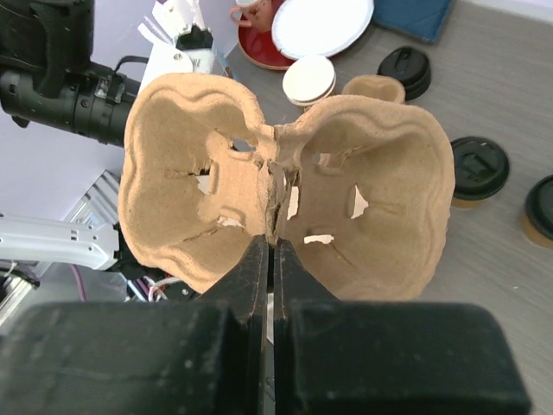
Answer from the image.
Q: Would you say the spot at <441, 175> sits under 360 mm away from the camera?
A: Yes.
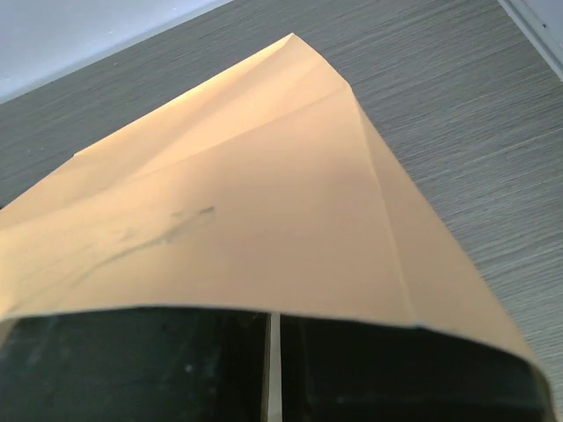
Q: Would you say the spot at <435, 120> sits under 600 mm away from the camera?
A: Yes.
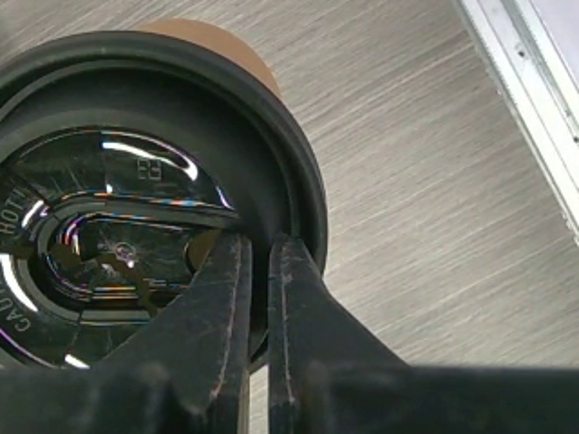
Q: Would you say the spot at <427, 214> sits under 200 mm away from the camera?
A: No.
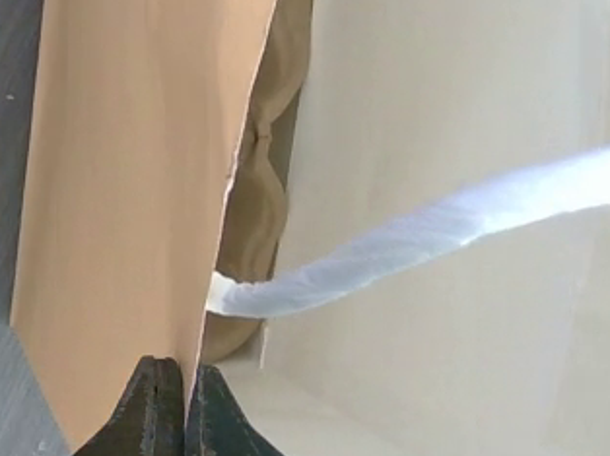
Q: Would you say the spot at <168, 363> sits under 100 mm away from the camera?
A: No.
